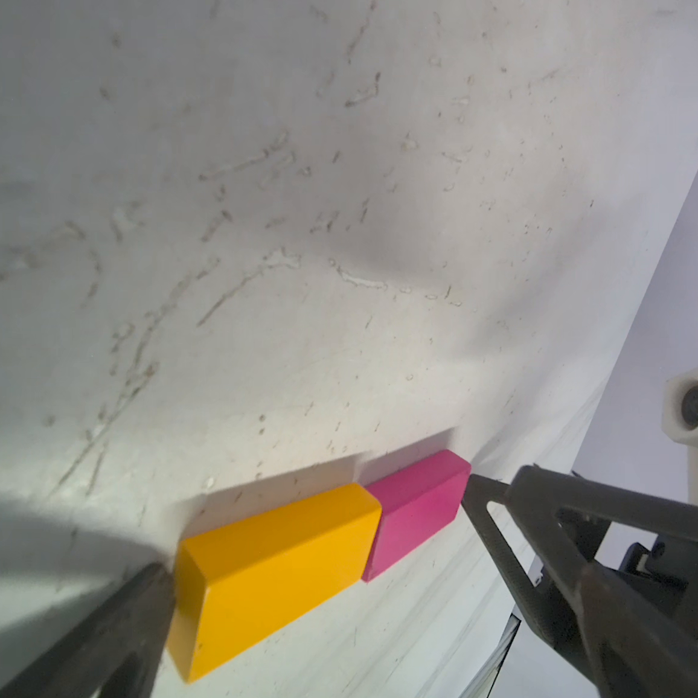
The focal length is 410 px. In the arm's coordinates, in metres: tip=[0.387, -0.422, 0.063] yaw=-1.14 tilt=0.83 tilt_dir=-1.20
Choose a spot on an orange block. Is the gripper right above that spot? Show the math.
Orange block: at (262, 569)
Where the gripper would land: (302, 515)
Error right in the image ≈ -0.016 m
Error up in the image ≈ -0.001 m
Image right, in the arm's axes = (cos(yaw), sin(yaw)) = (cos(-1.14), sin(-1.14)) = (0.418, -0.909)
Image up, in the arm's axes = (-sin(yaw), cos(yaw)) = (0.909, 0.418)
Move = error right × image right + error up × image up = -0.016 × (0.418, -0.909) + (-0.001) × (0.909, 0.418) = (-0.008, 0.014) m
Target = tip + move = (0.387, -0.422) + (-0.008, 0.014) = (0.379, -0.408) m
Distance to move = √((-0.008)² + 0.014²) = 0.016 m
Lined up (within 0.02 m)? 0.016 < 0.02, so yes
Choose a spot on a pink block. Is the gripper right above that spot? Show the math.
Pink block: at (418, 494)
Where the gripper would land: (302, 515)
Error right in the image ≈ 0.047 m
Error up in the image ≈ -0.026 m (measured parallel to the ground, though from here the point appears above the landing spot)
Image right, in the arm's axes = (cos(yaw), sin(yaw)) = (cos(-1.14), sin(-1.14)) = (0.418, -0.909)
Image up, in the arm's axes = (-sin(yaw), cos(yaw)) = (0.909, 0.418)
Move = error right × image right + error up × image up = 0.047 × (0.418, -0.909) + (-0.026) × (0.909, 0.418) = (-0.004, -0.054) m
Target = tip + move = (0.387, -0.422) + (-0.004, -0.054) = (0.383, -0.476) m
Distance to move = √((-0.004)² + (-0.054)²) = 0.054 m
Lined up (within 0.02 m)? 0.054 ≥ 0.02, so no
